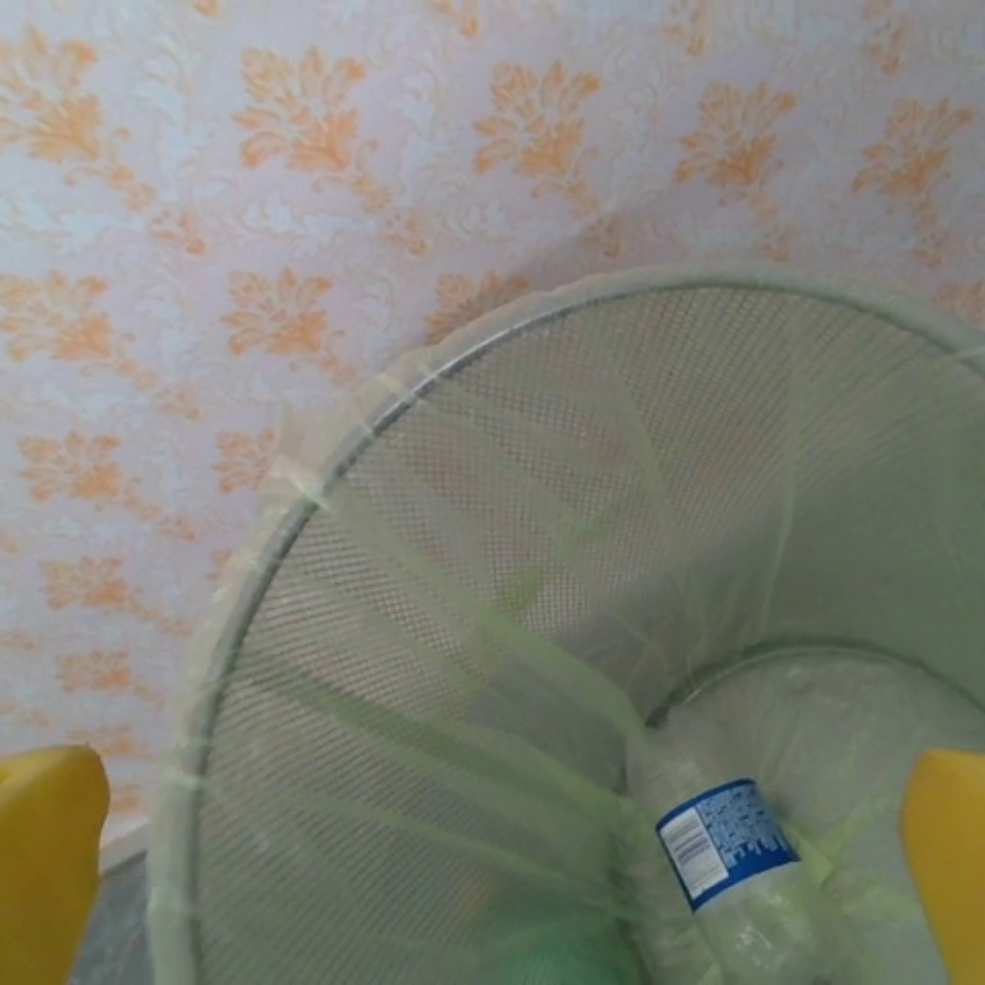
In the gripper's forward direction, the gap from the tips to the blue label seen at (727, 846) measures 0.191 metres.
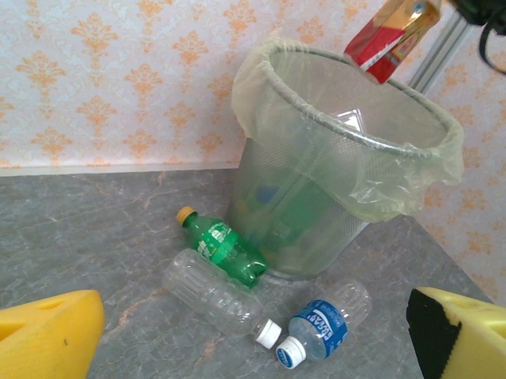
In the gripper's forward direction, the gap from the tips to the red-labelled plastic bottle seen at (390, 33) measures 0.319 metres.
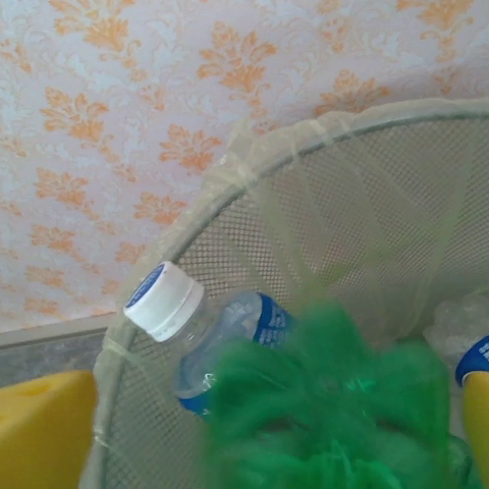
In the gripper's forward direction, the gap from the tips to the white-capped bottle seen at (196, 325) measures 0.073 metres.
